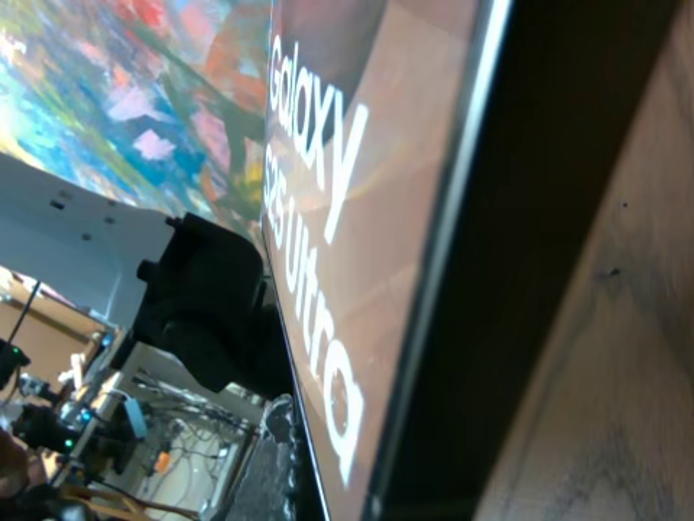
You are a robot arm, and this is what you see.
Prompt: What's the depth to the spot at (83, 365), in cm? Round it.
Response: 216 centimeters.

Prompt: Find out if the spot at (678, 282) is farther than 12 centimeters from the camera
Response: Yes.

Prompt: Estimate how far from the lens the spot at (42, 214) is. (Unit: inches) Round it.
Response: 10 inches.

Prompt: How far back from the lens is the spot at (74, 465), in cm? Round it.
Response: 121 centimeters.

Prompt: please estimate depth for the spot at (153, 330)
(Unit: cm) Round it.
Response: 27 centimeters.

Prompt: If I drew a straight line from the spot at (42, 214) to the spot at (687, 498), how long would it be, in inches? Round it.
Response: 13 inches.

